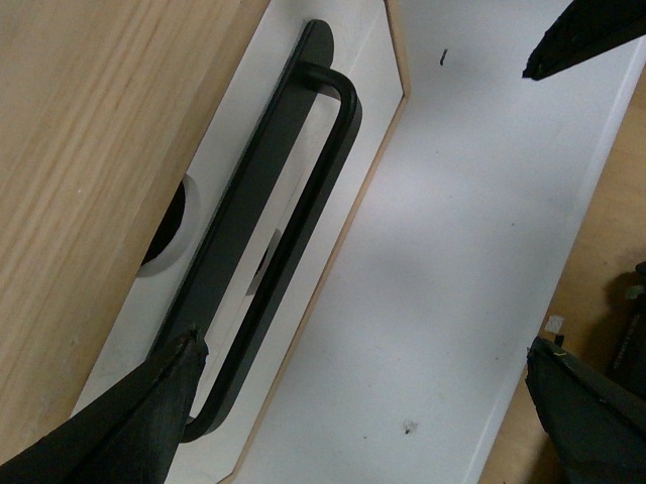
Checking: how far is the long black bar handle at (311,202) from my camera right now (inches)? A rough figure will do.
Maybe 6 in.
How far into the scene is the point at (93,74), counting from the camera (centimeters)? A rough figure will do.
14 cm from the camera.
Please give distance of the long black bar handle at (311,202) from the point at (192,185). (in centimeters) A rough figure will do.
Just about 5 cm.
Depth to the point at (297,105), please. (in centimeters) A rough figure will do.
17 cm from the camera.
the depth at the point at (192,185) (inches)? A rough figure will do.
6 in, roughly.
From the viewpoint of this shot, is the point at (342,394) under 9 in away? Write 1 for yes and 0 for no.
0
